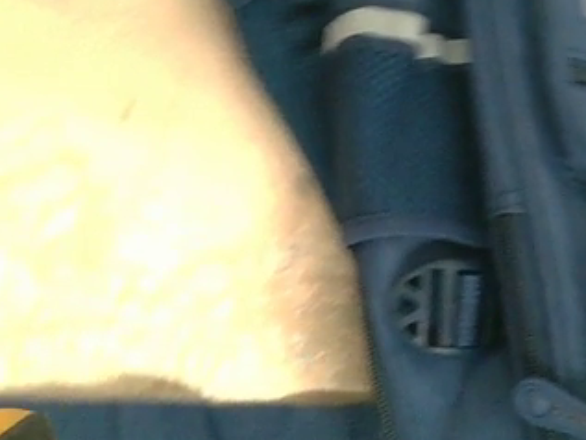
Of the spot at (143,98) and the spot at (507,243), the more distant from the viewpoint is the spot at (143,98).
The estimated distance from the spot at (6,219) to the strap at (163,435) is 93 mm.
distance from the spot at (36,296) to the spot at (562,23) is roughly 206 mm
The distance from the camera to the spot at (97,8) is 276 mm.
